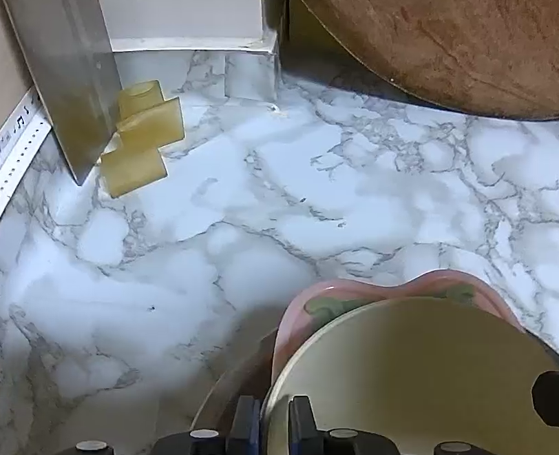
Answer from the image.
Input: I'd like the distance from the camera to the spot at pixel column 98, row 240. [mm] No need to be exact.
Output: About 317 mm from the camera.
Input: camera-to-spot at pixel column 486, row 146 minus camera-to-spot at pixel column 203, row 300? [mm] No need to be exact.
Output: Around 92 mm deeper.
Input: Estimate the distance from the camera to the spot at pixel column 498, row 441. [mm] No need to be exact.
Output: Around 167 mm.
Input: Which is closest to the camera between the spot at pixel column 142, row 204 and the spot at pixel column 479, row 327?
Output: The nearer one is the spot at pixel column 479, row 327.
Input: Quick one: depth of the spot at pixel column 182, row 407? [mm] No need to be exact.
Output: It's about 245 mm away.
